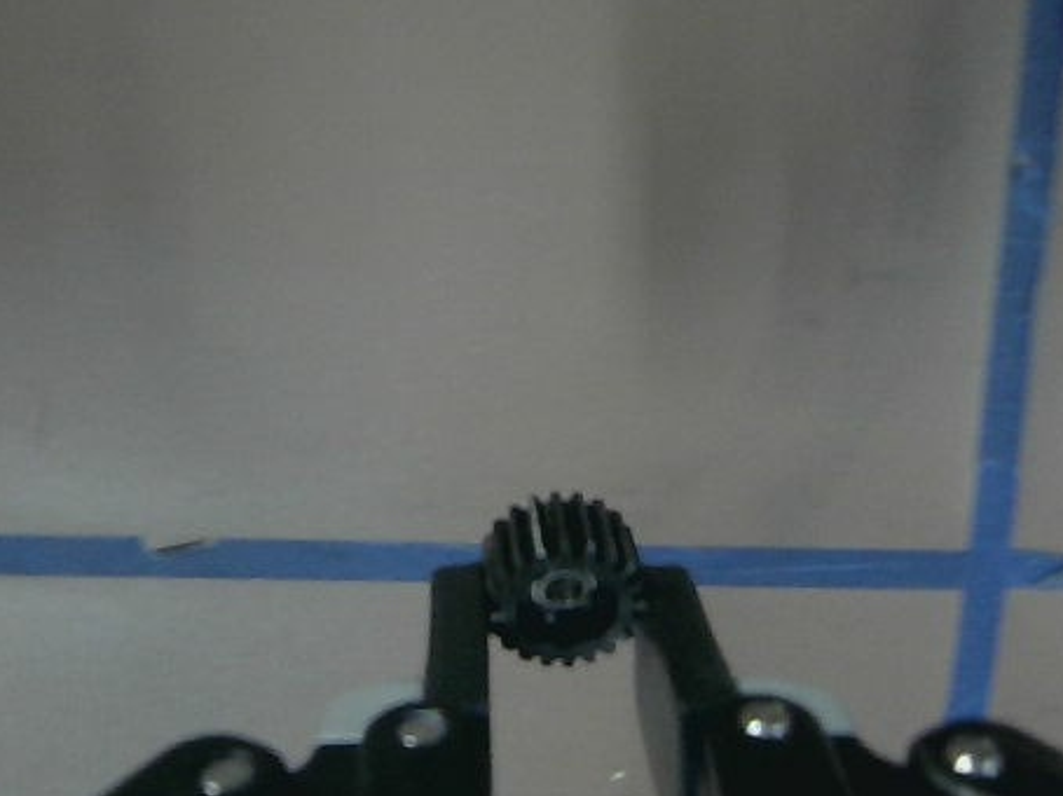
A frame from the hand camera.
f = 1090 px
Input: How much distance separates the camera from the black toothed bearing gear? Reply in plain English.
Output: It's roughly 5.5 inches from the lens.
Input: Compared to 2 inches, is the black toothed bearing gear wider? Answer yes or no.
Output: no
